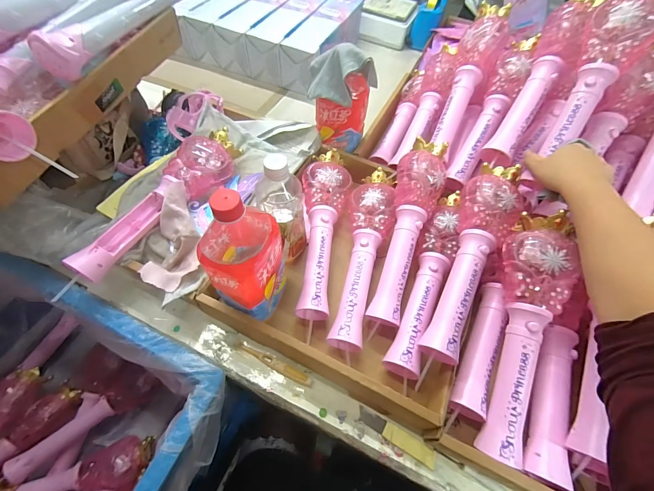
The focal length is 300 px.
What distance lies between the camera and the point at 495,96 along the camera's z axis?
53.2 cm

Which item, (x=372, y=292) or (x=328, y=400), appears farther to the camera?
(x=372, y=292)

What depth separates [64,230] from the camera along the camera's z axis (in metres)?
0.430

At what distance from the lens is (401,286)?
0.430 m

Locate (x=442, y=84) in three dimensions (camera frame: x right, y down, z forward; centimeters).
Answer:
(23.0, -32.1, 59.5)

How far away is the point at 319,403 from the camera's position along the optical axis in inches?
15.63

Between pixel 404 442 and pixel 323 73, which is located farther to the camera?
pixel 323 73

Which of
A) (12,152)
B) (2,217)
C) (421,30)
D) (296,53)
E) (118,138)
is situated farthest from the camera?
(421,30)

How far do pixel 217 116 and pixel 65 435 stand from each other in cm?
73.6

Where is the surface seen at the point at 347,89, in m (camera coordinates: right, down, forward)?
(0.033, -0.257, 0.491)

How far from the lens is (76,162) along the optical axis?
47.9 cm

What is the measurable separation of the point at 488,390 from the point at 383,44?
956 millimetres

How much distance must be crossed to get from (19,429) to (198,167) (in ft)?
2.204

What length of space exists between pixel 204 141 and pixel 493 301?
1.710ft

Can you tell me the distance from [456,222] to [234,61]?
0.697 meters

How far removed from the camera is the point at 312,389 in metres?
0.404

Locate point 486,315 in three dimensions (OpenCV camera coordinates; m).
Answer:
(0.228, 0.100, 0.427)

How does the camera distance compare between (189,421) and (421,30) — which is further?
(421,30)

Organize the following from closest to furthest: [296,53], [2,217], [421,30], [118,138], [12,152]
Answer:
[12,152] < [2,217] < [118,138] < [296,53] < [421,30]

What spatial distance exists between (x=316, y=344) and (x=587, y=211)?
0.364 m

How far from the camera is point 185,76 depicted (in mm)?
767

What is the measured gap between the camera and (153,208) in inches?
18.05

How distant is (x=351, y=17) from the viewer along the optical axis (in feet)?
2.583
